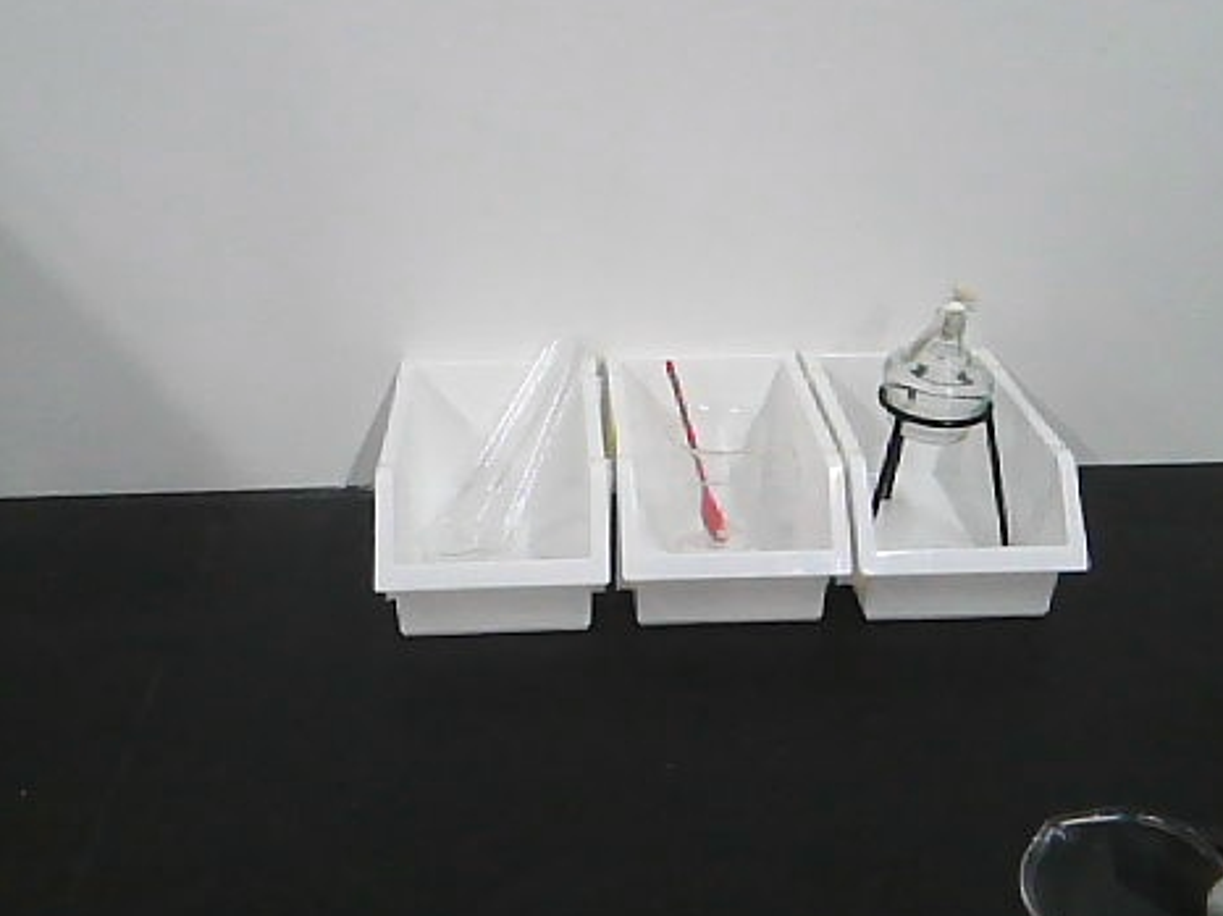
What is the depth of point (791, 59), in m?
0.950
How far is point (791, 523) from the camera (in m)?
0.998
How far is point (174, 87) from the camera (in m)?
0.939
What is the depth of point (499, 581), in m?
0.852
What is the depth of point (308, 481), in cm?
105.9
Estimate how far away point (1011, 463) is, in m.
0.954
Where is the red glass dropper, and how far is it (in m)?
(712, 513), 0.985 m
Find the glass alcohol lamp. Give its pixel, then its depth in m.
(940, 360), 0.904 m
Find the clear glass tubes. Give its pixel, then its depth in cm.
(484, 507), 99.7 cm
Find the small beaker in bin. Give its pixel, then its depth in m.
(725, 478), 1.013 m
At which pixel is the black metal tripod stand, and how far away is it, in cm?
(896, 423), 103.6 cm
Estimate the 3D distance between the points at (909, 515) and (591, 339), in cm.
28.7
